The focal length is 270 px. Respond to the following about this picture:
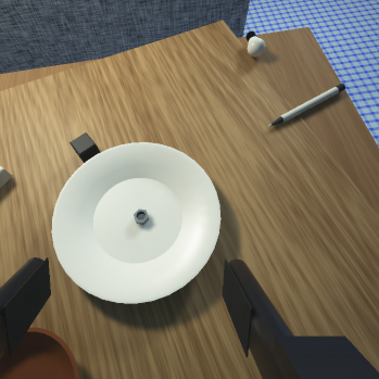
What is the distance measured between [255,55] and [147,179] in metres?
0.218

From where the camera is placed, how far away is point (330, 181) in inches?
11.08

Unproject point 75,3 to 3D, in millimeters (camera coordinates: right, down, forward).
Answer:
(-237, -381, 529)

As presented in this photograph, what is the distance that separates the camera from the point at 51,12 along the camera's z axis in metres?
0.532

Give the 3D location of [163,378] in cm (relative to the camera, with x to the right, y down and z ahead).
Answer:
(-2.1, 14.4, 20.5)

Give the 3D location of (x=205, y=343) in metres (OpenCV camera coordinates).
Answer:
(0.011, 0.122, 0.216)

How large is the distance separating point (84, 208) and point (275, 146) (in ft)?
0.686

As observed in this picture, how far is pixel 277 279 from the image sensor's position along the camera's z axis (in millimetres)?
239

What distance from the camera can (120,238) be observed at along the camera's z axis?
24.7 cm

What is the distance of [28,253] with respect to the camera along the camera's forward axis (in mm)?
242

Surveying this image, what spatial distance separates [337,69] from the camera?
126.5 centimetres

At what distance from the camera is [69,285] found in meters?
0.231

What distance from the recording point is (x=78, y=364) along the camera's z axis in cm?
20.6

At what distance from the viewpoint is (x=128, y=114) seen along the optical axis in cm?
31.8
